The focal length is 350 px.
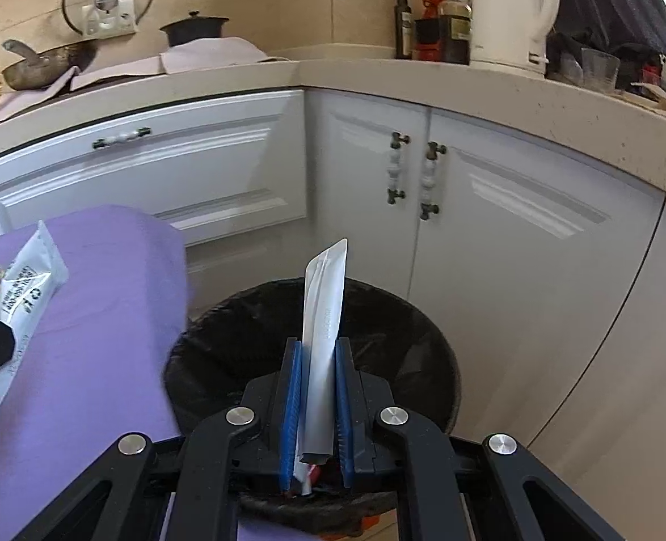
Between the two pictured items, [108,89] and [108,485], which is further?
[108,89]

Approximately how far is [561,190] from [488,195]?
0.360 feet

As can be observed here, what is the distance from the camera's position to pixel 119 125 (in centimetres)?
52.7

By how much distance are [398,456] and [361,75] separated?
57.7 cm

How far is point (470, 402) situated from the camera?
0.537 m

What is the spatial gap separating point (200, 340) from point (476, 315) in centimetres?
37.7

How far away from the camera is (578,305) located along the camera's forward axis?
0.324 m

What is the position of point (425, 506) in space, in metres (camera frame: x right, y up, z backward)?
(0.017, -0.042, -0.050)

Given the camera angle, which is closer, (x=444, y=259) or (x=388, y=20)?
(x=444, y=259)

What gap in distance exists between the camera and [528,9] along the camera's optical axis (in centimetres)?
39.5

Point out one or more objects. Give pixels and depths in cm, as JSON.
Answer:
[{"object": "slim silver sachet", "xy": [325, 317], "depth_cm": 12.5}, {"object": "bin", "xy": [250, 345], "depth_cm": 40.0}]

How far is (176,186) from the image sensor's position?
0.650 meters

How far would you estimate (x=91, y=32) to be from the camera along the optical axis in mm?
716

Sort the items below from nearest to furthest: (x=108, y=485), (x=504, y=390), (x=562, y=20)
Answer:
1. (x=108, y=485)
2. (x=504, y=390)
3. (x=562, y=20)

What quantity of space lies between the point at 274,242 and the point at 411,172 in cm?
47.4

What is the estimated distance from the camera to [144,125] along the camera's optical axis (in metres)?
0.554

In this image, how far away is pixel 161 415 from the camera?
0.572 feet

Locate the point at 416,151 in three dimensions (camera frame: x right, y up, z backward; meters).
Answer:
(0.127, 0.179, -0.495)
